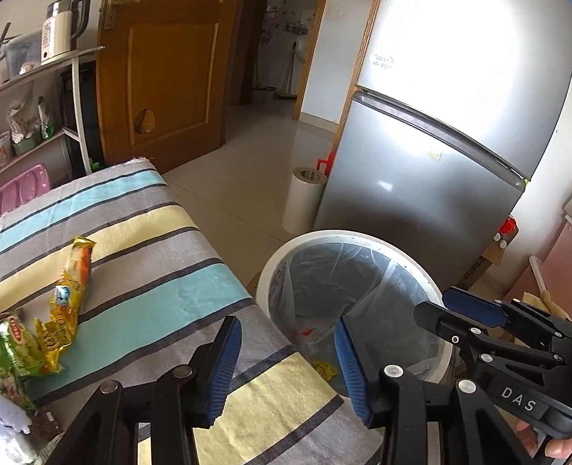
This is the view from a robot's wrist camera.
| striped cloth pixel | <147, 255> |
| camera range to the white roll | 94.1 cm |
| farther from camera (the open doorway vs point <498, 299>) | the open doorway |
